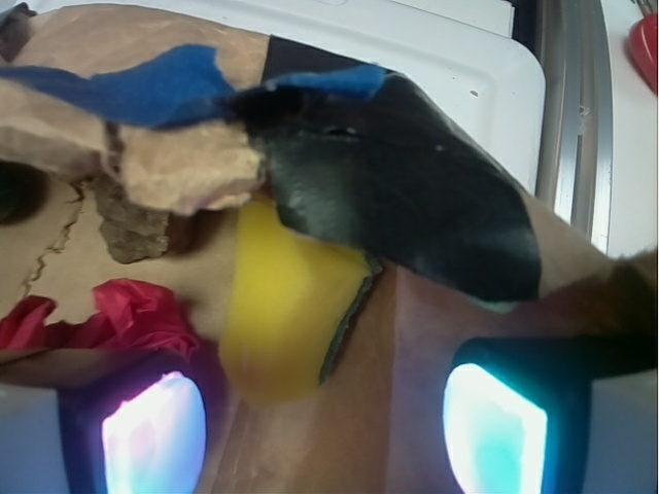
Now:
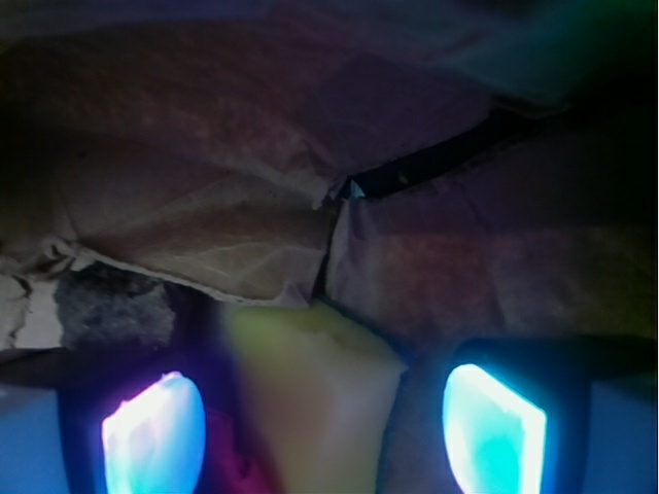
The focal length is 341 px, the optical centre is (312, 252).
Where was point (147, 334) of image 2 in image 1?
[153, 212]
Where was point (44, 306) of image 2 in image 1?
[91, 208]
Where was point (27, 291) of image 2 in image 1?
[80, 197]
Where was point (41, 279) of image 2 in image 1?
[90, 188]
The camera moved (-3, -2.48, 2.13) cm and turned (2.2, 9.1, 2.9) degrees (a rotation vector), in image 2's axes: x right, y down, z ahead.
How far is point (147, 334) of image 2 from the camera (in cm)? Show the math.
Same point in image 1: (153, 212)
Lens distortion: small
Without the rotation = (153, 212) rotated by (-2.2, -9.1, -2.9) degrees = (80, 232)
Shift in y = 232 − 334 = -102 px
Pixels from centre = 232 − 252 = -20 px
Depth = (focal length × move down − pixels from centre × move ahead) / shift = (341 × (-2.48) − (-20) × 2.13) / (-102) = (-845.68 − (-42.6)) / (-102) = -803.08 / (-102) = 7.9 cm
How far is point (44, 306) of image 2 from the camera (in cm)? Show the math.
Same point in image 1: (91, 208)
Lens distortion: too large to triangulate
Depth by eye ≈ 9.8 cm
